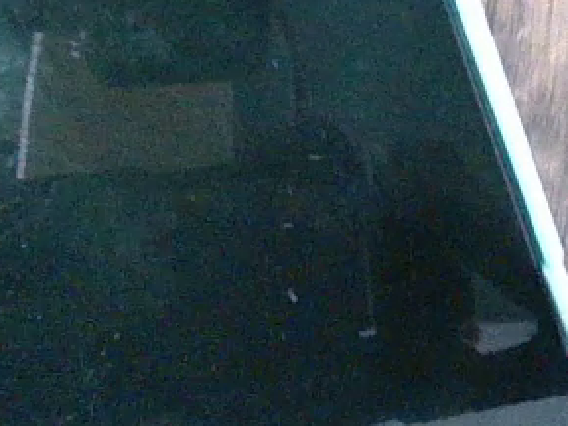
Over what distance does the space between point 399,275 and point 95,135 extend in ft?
0.127

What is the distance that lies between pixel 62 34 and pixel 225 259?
30 mm

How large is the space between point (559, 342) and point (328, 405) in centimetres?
3.1

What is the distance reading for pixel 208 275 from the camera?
8.9 cm

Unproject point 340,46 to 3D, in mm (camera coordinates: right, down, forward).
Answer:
(6, -18, 84)

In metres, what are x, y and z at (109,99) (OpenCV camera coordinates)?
(-0.018, -0.012, 0.081)

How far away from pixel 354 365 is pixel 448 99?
1.35 inches

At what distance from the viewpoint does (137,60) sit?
81 mm

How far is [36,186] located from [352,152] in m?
0.034

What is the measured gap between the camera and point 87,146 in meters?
0.083

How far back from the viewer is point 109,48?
3.14 inches

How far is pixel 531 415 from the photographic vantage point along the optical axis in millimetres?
102

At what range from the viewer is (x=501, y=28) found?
10.2 centimetres

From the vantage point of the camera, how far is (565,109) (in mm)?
107

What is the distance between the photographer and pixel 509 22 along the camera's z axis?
10.2 centimetres

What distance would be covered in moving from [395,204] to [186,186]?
0.024 meters

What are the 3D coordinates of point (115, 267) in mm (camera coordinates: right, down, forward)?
(-19, 6, 87)

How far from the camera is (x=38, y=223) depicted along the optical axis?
0.276 ft
